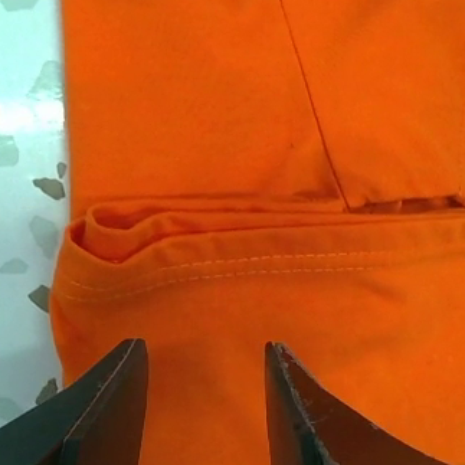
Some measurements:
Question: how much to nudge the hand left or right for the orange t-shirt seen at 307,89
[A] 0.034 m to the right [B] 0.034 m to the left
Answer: A

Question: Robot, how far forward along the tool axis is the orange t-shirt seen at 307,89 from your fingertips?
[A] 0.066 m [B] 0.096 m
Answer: B

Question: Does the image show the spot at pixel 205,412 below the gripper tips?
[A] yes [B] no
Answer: A

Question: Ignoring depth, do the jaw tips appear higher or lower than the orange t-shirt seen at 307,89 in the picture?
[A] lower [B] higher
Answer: A

